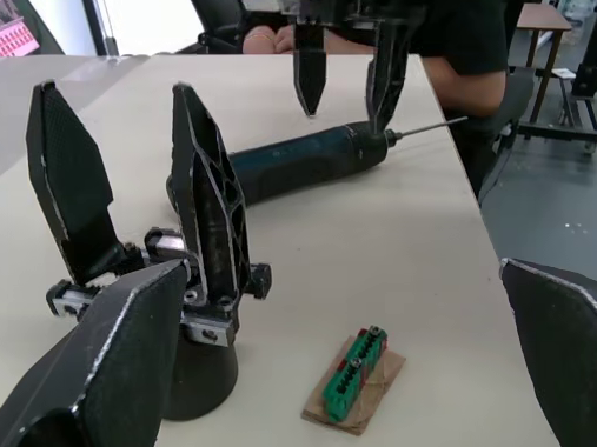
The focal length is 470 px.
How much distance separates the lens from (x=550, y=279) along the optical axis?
3.18 inches

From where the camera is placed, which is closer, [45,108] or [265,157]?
[45,108]

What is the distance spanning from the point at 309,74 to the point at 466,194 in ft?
0.490

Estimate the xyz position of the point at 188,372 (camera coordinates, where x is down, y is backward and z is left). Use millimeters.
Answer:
(60, -184, 44)

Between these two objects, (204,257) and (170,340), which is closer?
(170,340)

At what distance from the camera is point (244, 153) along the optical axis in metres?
0.337

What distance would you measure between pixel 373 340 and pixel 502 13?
73.7 centimetres

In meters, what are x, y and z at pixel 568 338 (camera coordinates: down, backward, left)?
(0.019, -0.074, -0.045)

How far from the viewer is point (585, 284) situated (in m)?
0.075

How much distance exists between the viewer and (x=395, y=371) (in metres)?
0.214

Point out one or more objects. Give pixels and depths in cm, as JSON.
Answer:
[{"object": "person", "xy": [451, 35], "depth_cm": 75.2}]

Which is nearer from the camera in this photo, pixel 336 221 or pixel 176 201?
pixel 176 201

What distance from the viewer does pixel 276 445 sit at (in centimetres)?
18.8

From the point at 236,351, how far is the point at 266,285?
6.2cm

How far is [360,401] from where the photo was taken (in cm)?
20.0

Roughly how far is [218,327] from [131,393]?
3.72 inches

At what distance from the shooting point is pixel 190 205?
0.148 m

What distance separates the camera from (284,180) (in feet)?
1.133
